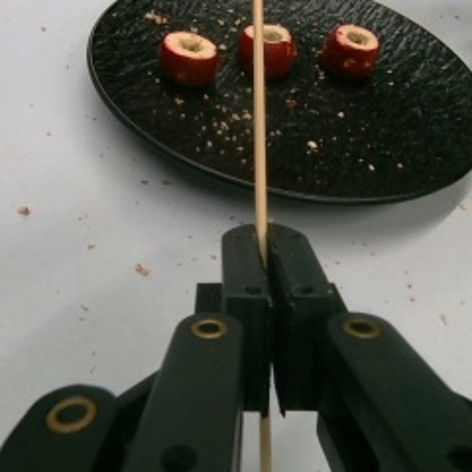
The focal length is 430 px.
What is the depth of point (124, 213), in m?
0.175
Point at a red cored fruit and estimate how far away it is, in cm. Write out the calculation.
Location: (189, 58)
Opposite edges: (160, 59), (217, 59)
Size in the image = 217 - 160 = 57 px
True size ~ 2.8 cm
Depth = focal length * true size / size in the image = 430 * 2.8 / 57 = 21.1 cm
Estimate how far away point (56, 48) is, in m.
0.243
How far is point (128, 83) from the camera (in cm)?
20.0
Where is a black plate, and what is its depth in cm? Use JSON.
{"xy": [380, 140], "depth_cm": 21.0}
